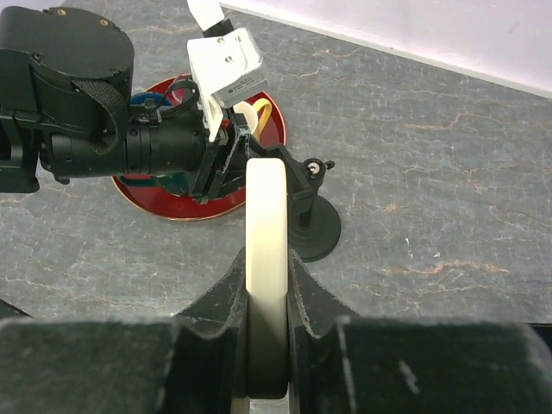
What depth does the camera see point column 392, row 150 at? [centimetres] 58.0
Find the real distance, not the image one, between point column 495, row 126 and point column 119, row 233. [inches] 26.3
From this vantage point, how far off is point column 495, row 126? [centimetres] 59.7
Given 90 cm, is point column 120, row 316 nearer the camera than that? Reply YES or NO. YES
